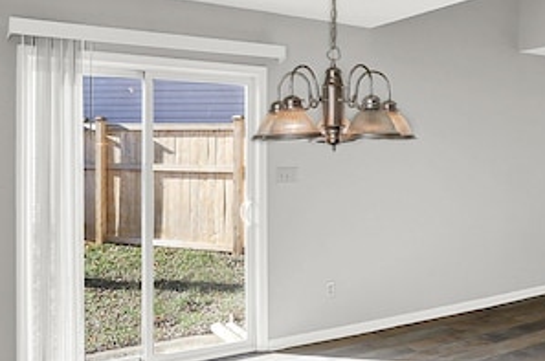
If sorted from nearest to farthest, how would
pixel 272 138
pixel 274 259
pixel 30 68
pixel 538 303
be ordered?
pixel 272 138, pixel 30 68, pixel 274 259, pixel 538 303

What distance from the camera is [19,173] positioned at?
4041mm

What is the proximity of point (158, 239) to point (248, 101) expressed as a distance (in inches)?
45.0

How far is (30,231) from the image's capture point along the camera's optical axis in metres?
4.05

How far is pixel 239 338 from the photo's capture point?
4834 mm

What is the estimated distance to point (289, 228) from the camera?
4809 mm

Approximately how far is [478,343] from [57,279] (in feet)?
9.60

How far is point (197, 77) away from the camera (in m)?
4.61

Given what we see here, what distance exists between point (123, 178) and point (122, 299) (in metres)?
0.81

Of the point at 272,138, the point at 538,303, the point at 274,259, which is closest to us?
the point at 272,138

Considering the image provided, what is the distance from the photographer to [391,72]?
5.13 m

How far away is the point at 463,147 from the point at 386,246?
46.9 inches

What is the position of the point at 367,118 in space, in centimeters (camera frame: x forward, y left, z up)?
(226, -35, 22)

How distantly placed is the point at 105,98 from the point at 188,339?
177 cm

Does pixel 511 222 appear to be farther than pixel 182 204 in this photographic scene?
Yes

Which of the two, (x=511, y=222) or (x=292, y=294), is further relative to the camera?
(x=511, y=222)

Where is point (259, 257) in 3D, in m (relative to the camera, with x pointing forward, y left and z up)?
(4.74, 0.07, -0.56)

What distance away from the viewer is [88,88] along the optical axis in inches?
171

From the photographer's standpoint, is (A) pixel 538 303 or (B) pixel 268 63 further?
(A) pixel 538 303

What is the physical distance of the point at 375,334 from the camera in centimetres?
506

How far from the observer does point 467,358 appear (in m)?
4.38

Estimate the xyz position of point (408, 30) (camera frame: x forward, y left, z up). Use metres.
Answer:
(5.18, -1.14, 1.26)

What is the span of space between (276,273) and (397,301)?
3.83 feet
